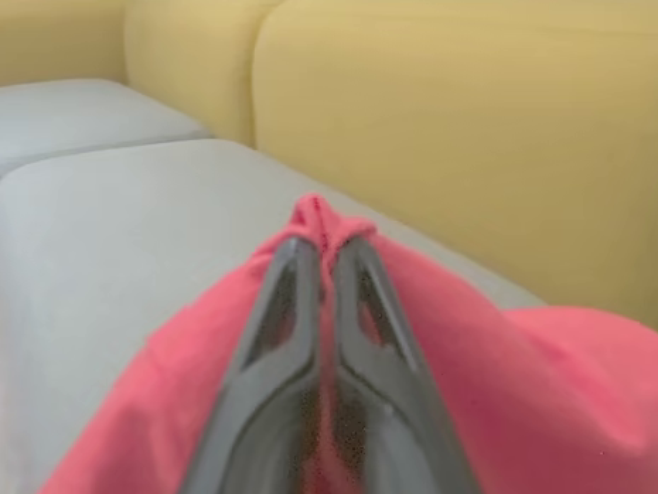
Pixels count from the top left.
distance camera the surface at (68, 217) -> 1081 mm
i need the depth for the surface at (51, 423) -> 675 mm
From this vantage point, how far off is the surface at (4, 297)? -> 1030 mm
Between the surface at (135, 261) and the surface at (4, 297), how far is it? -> 275 mm
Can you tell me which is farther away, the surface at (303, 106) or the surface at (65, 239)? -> the surface at (303, 106)
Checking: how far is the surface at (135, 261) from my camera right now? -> 894 mm
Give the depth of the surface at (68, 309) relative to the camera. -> 815 mm
